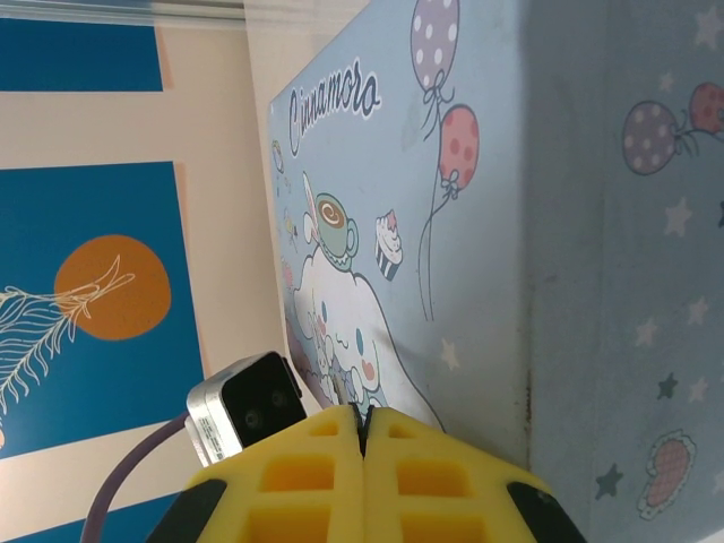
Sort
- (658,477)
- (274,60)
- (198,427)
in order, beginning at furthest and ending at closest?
1. (274,60)
2. (198,427)
3. (658,477)

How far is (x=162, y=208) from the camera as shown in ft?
2.290

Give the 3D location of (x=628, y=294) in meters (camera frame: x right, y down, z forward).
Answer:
(0.044, 0.004, 0.072)

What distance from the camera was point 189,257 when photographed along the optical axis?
28.17 inches

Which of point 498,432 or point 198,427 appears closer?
point 498,432

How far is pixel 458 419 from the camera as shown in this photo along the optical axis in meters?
0.082

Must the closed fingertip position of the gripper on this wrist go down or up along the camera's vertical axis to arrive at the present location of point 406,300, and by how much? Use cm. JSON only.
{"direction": "up", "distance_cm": 2.8}

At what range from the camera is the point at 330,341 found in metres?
0.145

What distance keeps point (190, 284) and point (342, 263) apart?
65.2 cm

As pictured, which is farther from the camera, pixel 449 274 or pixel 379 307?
pixel 379 307

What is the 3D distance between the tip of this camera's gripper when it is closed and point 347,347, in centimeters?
3.9

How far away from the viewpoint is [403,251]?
0.091m

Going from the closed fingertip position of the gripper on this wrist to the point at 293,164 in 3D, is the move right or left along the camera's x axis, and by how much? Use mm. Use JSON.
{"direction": "left", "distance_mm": 24}

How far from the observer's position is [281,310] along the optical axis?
771 millimetres

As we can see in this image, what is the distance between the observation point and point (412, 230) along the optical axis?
0.086 meters

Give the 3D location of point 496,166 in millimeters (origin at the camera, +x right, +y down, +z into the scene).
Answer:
(20, -15, 63)

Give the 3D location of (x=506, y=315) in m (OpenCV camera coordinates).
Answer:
(0.022, 0.007, 0.066)

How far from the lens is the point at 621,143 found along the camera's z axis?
2.61 inches

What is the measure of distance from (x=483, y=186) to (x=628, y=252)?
2.7 centimetres

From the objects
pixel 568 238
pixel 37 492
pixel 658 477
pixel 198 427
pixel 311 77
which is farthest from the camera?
pixel 37 492

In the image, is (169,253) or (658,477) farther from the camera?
(169,253)

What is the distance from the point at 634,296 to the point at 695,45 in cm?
4.1

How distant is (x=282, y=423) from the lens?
20.1 centimetres

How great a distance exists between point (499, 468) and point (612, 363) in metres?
0.027

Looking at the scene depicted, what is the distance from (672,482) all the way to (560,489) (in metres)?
0.034

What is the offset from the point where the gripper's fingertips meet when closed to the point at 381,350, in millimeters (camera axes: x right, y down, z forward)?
(4, -15, 15)

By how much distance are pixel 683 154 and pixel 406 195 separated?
4.7 cm
